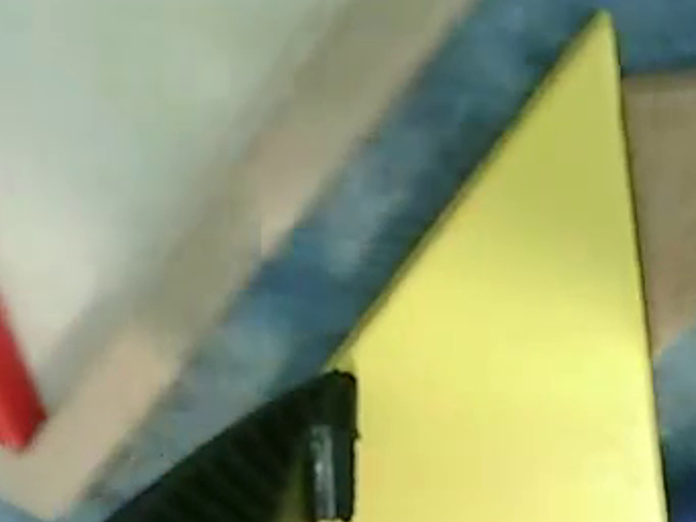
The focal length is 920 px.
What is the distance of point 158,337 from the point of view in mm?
109

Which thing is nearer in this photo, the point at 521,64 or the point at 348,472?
the point at 521,64

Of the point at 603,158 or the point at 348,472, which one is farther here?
the point at 348,472

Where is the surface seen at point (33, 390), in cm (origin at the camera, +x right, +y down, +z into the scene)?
(-3.9, 1.6, 11.9)

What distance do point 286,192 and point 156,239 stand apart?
0.66 inches

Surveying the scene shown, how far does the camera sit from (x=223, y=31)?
3.52 inches

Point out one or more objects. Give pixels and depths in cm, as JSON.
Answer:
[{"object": "yellow triangle", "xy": [525, 353], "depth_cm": 10.2}]

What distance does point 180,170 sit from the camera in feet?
0.323

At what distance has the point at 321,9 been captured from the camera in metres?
0.088

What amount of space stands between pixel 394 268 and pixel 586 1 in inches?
1.43

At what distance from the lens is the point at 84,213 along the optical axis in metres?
0.103

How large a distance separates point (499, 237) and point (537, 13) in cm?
2.3

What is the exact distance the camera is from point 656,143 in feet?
0.287

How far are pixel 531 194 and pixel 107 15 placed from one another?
0.045 m

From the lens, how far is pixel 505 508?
0.114 m

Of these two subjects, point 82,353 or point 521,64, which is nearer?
point 521,64

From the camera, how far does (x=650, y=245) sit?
0.307 ft

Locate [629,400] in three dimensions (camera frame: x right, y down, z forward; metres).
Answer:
(0.032, 0.016, 0.103)
